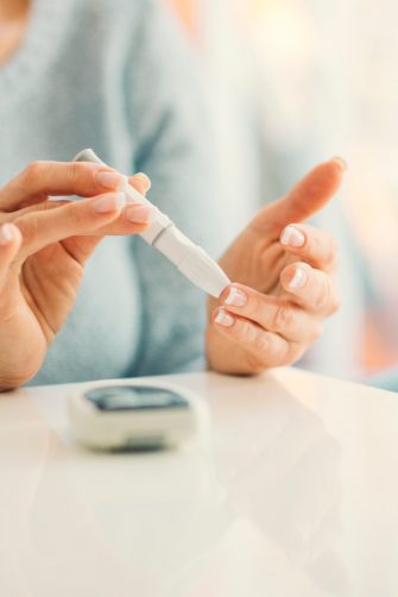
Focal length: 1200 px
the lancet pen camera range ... 66.1 cm
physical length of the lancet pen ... 10.9 cm
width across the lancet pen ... 1.6 cm
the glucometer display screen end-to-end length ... 4.8 cm
